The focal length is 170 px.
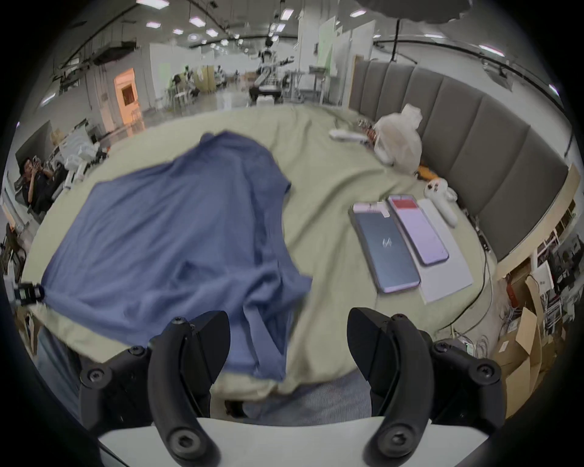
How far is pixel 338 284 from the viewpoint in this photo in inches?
8.18

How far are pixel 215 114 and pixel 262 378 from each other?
102.3 centimetres

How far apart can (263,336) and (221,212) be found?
0.653 feet

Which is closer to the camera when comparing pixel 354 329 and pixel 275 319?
pixel 354 329

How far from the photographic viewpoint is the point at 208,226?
0.249m

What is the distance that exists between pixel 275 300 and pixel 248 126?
61.3 cm

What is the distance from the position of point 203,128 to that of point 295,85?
11.729 feet

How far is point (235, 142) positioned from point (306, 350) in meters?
0.460

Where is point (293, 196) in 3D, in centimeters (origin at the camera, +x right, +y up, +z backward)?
(0.2, 6.7, -30.2)

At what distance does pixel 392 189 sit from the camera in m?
0.342

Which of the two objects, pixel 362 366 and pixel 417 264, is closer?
pixel 362 366

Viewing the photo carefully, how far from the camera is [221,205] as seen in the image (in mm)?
278

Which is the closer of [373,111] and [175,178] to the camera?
[175,178]

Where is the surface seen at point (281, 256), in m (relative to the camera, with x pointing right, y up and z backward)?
(-0.014, -0.030, -0.227)

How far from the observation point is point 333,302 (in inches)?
7.60

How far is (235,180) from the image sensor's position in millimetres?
323

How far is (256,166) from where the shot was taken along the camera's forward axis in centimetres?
35.5

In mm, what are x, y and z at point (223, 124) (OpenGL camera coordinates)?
(-281, 447, -577)

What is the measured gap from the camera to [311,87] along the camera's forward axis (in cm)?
357.8

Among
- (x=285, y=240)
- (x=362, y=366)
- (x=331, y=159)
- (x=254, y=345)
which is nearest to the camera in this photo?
(x=362, y=366)

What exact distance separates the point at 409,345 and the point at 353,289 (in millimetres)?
171

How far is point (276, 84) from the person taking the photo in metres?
2.911

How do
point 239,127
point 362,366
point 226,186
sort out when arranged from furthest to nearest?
point 239,127 > point 226,186 > point 362,366
